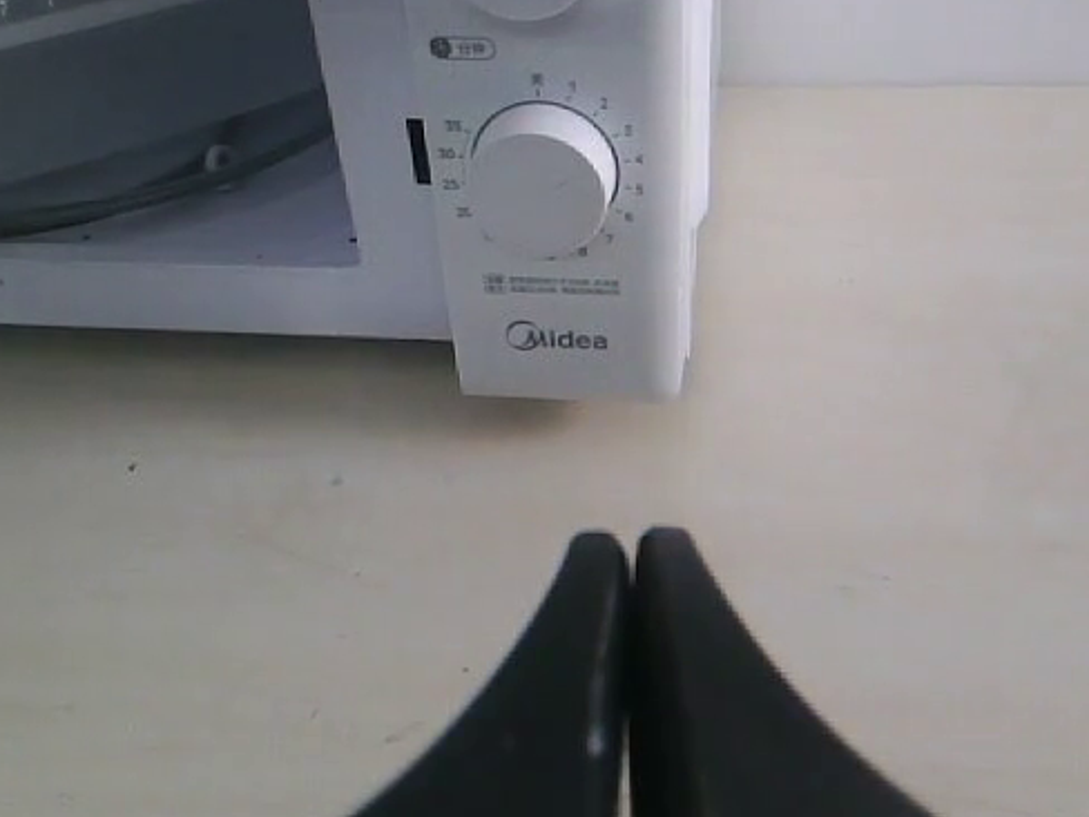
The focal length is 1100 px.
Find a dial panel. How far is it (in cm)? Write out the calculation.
Position in the image: (543, 181)
Edge pixels: (532, 257), (551, 106)
Size in the image = sqrt((551 - 532)**2 + (257 - 106)**2) = 152 px
Actual size ~ 4.8 cm
Distance from the camera = focal length * actual size / size in the image = 1100 * 4.8 / 152 = 34.7 cm
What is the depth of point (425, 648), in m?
0.326
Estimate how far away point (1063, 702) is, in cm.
30.6
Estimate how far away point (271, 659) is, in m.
0.325
